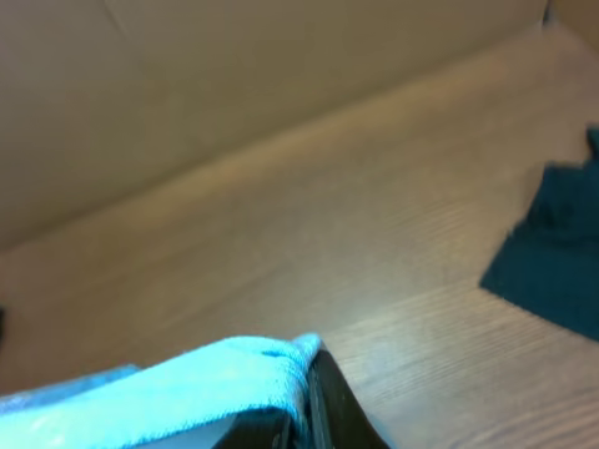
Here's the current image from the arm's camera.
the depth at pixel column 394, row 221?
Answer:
Estimated at 59.2 cm.
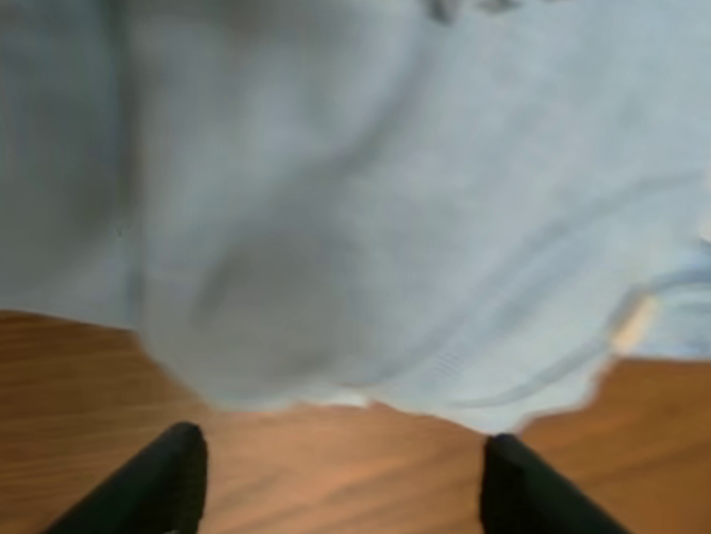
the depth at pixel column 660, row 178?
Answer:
Estimated at 20.7 cm.
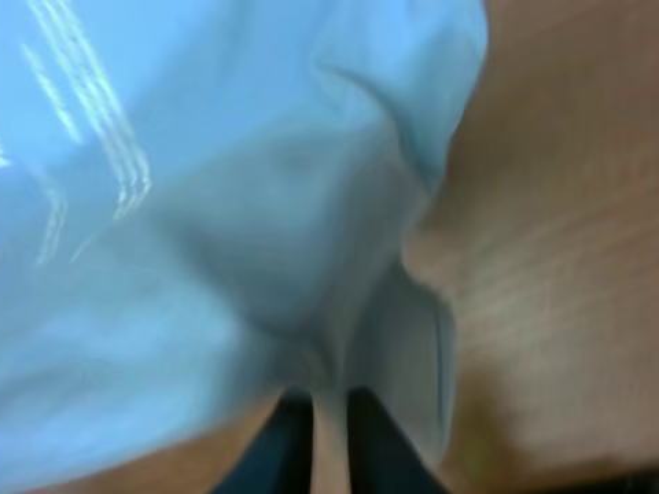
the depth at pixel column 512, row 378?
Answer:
Estimated at 29.3 cm.
